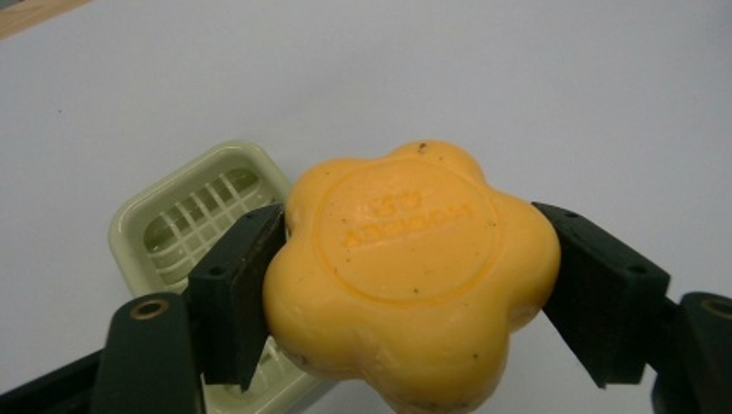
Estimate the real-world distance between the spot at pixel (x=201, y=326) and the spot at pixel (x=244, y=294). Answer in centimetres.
The distance is about 0.9 centimetres.
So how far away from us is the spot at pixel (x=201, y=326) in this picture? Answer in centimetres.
6.7 centimetres.
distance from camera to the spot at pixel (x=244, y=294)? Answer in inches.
About 2.7 inches from the camera.
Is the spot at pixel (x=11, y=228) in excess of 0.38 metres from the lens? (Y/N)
N.
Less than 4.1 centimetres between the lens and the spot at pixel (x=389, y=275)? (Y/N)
N.
